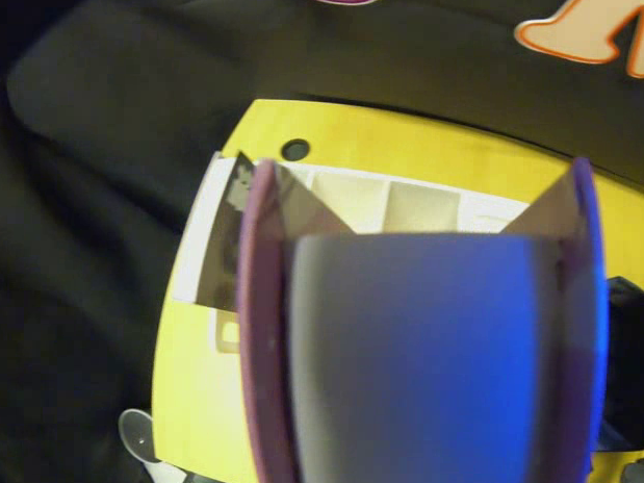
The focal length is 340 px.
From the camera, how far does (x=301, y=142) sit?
57.5cm

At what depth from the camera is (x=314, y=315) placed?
64 mm

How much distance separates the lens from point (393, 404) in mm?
55

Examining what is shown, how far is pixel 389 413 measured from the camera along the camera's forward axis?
0.054m

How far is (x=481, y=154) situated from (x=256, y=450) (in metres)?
0.597

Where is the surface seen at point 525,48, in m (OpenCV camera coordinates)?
(0.198, -0.264, 0.268)

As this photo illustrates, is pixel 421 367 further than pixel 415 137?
No

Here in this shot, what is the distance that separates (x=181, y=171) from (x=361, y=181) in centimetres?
49.0

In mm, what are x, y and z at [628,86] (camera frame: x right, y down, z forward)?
(336, -244, 235)

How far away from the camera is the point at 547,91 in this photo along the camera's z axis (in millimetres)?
324

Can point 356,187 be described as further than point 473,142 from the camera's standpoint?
No

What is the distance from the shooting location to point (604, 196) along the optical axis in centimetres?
47.6

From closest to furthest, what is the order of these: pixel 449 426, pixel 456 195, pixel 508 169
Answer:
1. pixel 449 426
2. pixel 456 195
3. pixel 508 169

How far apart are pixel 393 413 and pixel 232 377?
46.7cm

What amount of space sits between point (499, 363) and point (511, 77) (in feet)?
1.426

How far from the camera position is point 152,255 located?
2.469 feet

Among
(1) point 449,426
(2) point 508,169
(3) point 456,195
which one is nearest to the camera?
(1) point 449,426

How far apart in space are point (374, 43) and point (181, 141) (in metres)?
0.421

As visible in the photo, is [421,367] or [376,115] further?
[376,115]

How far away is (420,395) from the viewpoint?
53 mm

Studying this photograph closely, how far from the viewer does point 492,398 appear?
0.049 m

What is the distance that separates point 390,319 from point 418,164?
0.521m

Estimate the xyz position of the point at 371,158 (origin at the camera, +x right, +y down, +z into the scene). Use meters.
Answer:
(0.077, -0.159, 0.545)
